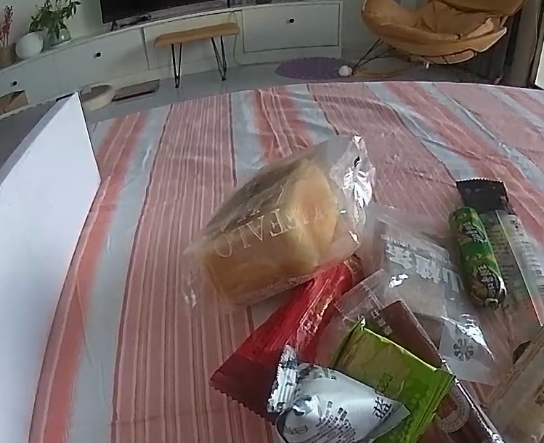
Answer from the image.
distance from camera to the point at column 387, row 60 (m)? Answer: Approximately 2.307 meters.
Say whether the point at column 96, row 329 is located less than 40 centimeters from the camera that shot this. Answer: yep
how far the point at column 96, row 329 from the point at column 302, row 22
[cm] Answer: roughly 270.7 centimeters
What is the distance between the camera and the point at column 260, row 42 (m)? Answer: That's 2.647 meters.
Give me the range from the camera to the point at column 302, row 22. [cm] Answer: Around 261.4 centimeters.
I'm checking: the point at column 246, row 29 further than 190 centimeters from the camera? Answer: yep
